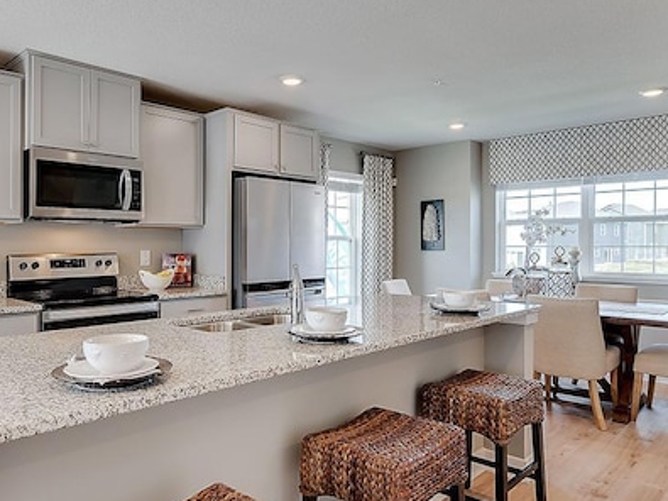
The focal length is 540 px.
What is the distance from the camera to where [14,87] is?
329cm

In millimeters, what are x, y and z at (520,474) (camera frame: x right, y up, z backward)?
(822, -996, -2413)

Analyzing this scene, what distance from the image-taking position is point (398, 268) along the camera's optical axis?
6.91 m

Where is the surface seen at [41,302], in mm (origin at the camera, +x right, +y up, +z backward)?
(-1831, -323, -3285)

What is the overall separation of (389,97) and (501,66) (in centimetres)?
96

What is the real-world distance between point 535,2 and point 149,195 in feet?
9.37

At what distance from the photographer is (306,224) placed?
4865mm

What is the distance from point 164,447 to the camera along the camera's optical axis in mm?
1440

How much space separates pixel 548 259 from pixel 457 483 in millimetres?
4607

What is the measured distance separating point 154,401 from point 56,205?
2.81 metres

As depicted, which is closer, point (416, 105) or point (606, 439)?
point (606, 439)

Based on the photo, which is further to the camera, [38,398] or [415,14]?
[415,14]

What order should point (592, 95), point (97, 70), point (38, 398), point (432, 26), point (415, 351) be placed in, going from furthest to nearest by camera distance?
point (592, 95)
point (97, 70)
point (432, 26)
point (415, 351)
point (38, 398)

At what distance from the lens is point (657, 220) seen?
5.32 metres

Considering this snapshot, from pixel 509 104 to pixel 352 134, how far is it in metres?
1.74

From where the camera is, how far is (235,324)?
231cm

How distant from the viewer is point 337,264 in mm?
6243

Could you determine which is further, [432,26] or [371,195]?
[371,195]

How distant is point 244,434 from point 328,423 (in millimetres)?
422

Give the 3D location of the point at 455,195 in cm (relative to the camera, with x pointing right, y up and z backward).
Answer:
(139, 63, -635)

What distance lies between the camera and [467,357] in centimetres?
287

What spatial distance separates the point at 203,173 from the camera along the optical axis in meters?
4.45

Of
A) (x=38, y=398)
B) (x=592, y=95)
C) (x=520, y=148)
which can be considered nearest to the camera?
(x=38, y=398)
